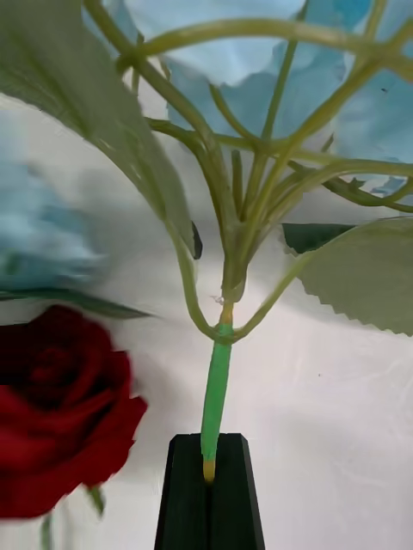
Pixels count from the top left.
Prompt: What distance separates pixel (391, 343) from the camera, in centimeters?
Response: 15.6 cm.

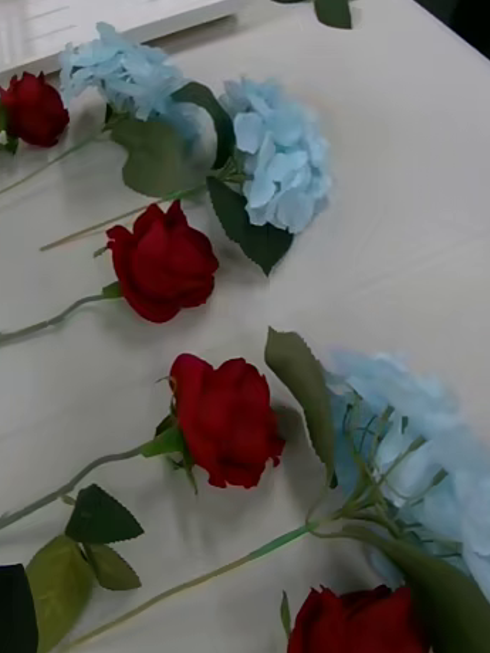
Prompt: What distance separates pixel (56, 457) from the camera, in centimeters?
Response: 42.2 cm.

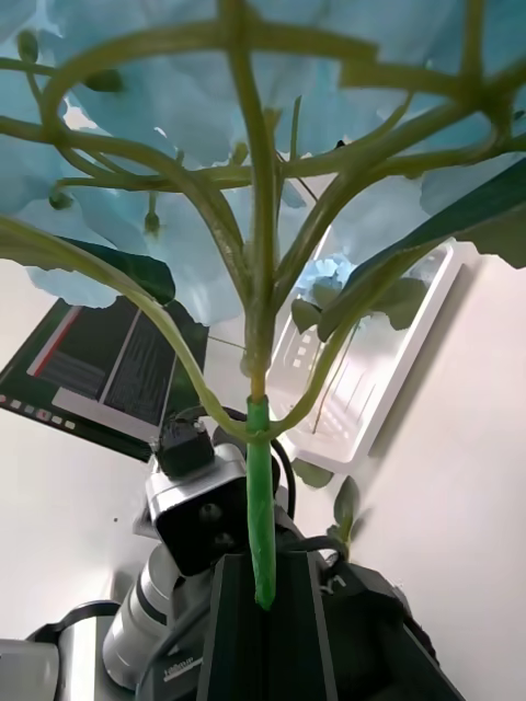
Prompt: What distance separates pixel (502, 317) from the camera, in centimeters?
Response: 49.5 cm.

